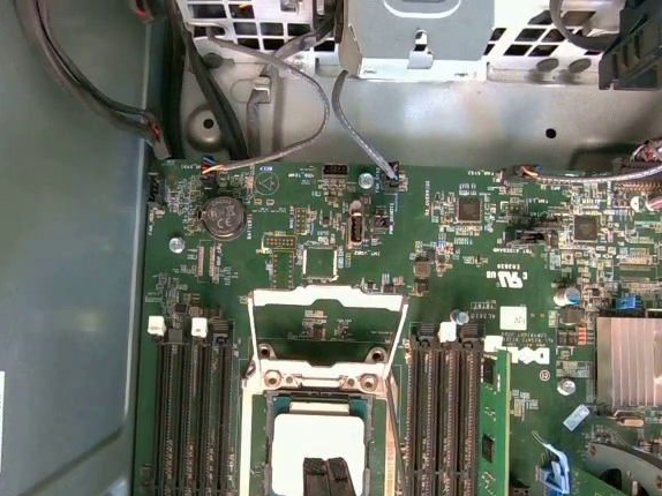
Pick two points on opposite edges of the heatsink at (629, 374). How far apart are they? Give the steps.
Actual size ≈ 4.1 cm
Edge pixels: (629, 317), (629, 406)
Size in pixels = 406 − 317 = 89 px
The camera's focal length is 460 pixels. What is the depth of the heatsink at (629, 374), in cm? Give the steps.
Depth = focal length × actual size ÷ size in pixels = 460 × 4.1 ÷ 89 = 21.2 cm
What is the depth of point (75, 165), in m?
0.166
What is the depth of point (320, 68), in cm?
25.1
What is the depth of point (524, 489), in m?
0.210
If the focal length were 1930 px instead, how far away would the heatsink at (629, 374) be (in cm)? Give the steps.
Depth = focal length × actual size ÷ size in pixels = 1930 × 4.1 ÷ 89 = 88.9 cm
